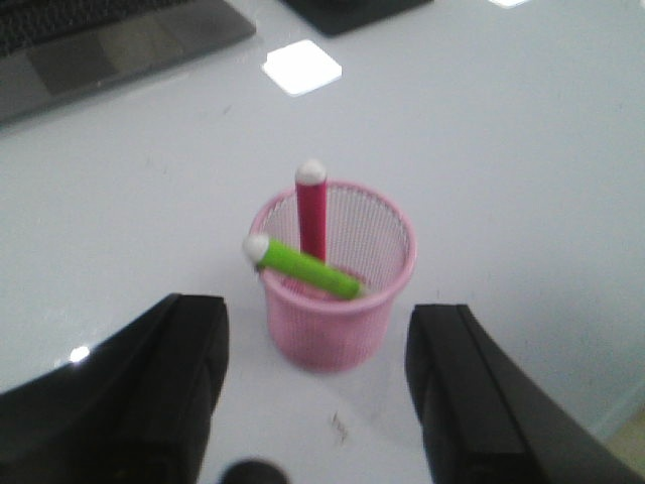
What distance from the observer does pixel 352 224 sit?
30.0 cm

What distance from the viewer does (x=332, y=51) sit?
0.526m

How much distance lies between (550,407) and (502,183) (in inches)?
14.40

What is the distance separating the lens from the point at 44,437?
0.214ft

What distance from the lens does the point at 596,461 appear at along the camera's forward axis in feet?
0.224

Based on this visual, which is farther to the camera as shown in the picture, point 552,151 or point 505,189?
point 552,151

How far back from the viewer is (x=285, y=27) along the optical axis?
0.550m

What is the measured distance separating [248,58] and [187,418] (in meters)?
0.479

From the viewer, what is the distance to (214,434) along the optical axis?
295 mm

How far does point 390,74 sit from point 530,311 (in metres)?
0.274

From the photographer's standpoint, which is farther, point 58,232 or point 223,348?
point 58,232

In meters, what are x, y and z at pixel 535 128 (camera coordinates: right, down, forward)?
(0.197, -0.084, 0.462)

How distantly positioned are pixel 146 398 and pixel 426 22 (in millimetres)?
565

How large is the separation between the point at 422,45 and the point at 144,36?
0.294 metres

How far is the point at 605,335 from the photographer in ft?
1.116

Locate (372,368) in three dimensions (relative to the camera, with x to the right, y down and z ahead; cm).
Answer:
(3.2, 9.7, 32.1)

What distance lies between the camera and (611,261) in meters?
0.376

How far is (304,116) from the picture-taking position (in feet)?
1.520

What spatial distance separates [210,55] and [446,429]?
1.626 feet

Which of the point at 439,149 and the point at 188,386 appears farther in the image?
the point at 439,149

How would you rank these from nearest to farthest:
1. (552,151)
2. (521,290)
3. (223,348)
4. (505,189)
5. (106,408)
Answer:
(106,408)
(223,348)
(521,290)
(505,189)
(552,151)

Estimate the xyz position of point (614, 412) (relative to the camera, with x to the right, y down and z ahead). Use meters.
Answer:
(0.180, 0.120, 0.309)

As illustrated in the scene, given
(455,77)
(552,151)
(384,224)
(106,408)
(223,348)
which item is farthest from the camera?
(455,77)
